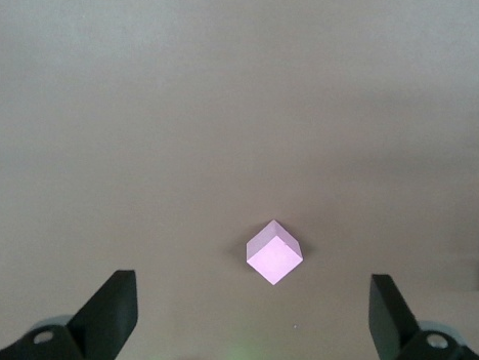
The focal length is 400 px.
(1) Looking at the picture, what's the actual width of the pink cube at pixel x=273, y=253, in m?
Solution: 0.08 meters
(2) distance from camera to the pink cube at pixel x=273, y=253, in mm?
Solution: 605 millimeters
